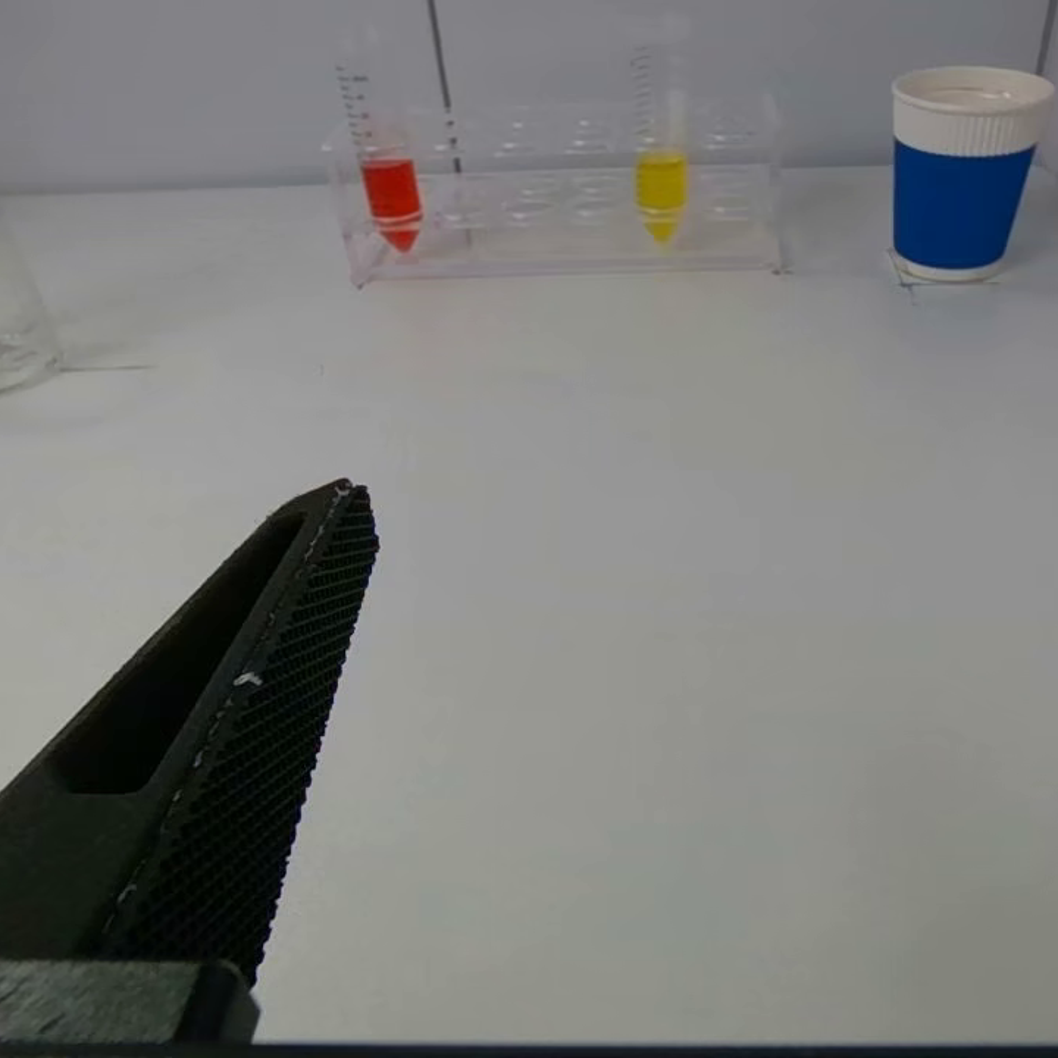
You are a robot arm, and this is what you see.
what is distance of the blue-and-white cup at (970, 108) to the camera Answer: approx. 44 centimeters
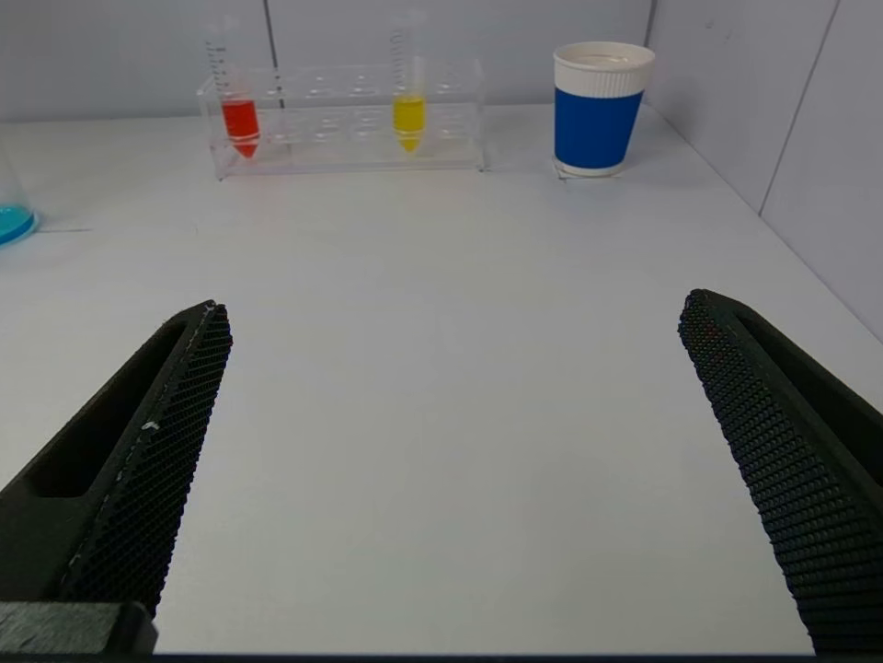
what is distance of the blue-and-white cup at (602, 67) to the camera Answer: approx. 44 centimeters
